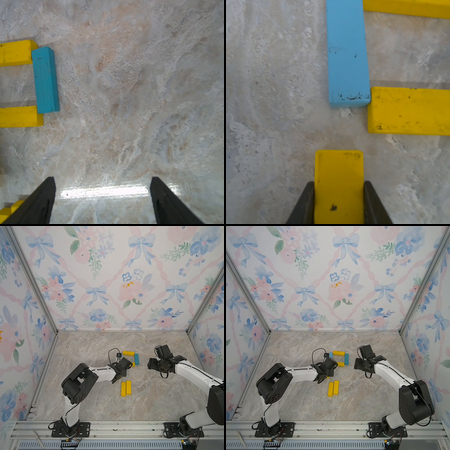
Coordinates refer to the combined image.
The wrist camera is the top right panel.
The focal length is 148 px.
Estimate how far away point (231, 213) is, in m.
0.096
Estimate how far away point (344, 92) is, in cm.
10.0
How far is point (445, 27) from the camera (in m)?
0.130
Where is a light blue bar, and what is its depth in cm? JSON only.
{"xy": [347, 47], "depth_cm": 10.7}
